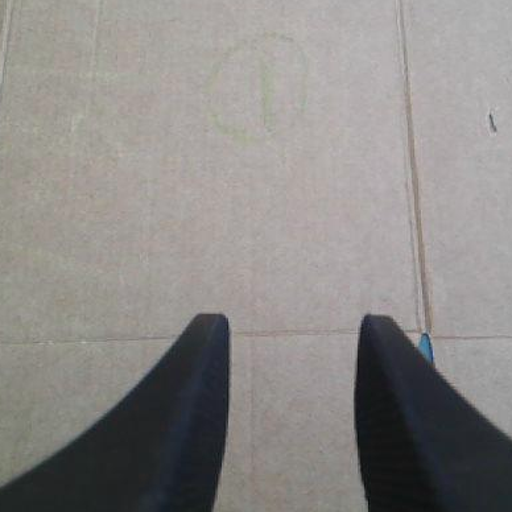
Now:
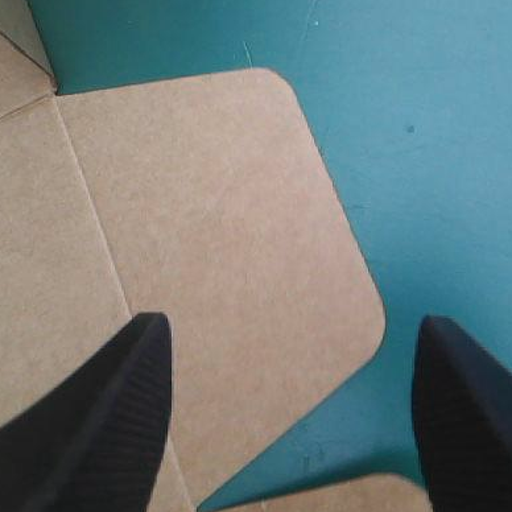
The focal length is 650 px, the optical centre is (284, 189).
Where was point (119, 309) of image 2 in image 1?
hidden
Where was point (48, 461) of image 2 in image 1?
on the gripper
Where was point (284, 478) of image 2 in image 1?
out of view
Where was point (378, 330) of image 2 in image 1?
hidden
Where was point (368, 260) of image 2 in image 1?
hidden
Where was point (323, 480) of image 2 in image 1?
out of view
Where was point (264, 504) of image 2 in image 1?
out of view
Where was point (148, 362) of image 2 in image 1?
on the gripper
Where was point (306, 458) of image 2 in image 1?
out of view
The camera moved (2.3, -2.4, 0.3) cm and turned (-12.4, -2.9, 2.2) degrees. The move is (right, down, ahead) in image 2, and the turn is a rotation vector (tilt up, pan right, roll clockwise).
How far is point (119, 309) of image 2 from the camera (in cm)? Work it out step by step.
In image 1: hidden, so can't triangulate
Depth by eye ≈ 26.7 cm
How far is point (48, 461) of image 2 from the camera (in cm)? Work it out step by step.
In image 1: it moves with the camera, so can't triangulate
Depth by eye ≈ 7.3 cm
